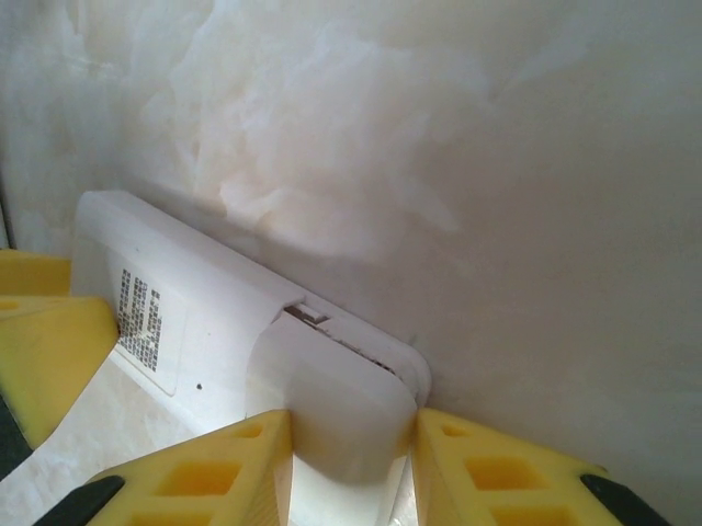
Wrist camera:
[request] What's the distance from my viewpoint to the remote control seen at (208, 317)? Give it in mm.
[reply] 108 millimetres
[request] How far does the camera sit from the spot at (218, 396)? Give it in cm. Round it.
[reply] 11 centimetres
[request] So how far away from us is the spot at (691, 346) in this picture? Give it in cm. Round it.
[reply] 7 centimetres
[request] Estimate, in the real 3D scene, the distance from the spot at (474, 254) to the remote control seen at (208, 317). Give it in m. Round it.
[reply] 0.07 metres
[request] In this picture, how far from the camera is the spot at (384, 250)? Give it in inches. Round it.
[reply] 4 inches
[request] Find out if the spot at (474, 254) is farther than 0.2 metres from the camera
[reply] No
